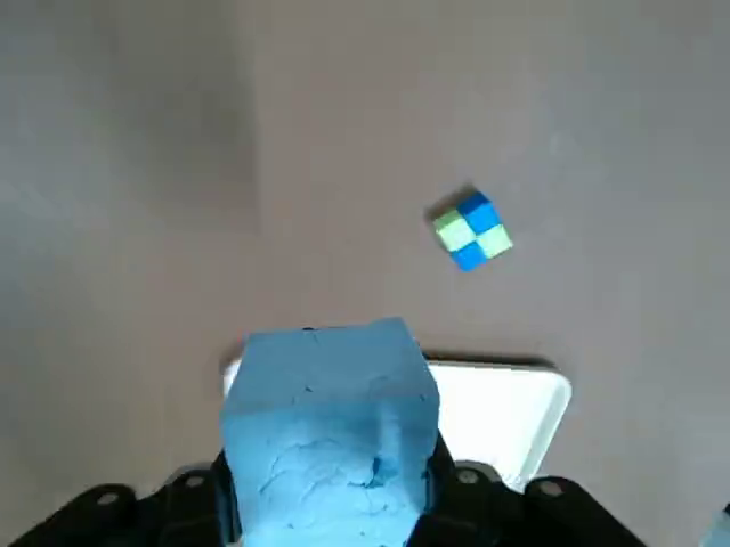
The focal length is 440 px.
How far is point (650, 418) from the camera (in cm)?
43.0
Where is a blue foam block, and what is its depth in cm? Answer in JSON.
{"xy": [331, 413], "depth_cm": 12.7}
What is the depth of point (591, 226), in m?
0.331
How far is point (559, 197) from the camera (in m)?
0.320
